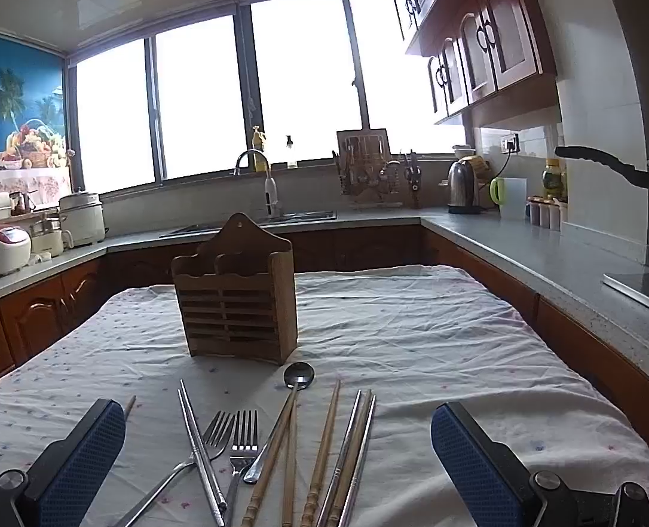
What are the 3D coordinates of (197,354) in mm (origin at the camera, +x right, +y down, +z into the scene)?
(-175, 126, 477)

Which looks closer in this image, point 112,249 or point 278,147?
point 112,249

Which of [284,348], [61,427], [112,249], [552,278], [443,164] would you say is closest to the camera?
[61,427]

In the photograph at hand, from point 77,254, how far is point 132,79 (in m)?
1.409

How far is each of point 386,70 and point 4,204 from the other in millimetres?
2315

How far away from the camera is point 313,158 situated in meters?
2.138

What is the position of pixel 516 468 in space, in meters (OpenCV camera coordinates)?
(0.048, 0.047, 0.069)

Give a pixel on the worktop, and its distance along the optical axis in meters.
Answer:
[449, 351], 0.437 meters

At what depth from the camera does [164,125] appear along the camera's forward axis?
2.126 m

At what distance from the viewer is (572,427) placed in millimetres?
257

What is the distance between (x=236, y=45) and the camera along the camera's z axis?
78.63 inches

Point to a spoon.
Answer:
(298, 377)

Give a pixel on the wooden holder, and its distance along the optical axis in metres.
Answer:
[236, 313], 0.443 metres

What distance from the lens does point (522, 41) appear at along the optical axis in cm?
83.6

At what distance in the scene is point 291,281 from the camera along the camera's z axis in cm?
46.9

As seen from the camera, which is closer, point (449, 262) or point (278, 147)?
point (449, 262)

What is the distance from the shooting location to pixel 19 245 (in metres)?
1.133

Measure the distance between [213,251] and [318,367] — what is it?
22.0 cm

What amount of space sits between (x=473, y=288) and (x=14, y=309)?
1357mm

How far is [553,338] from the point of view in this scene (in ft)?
1.654
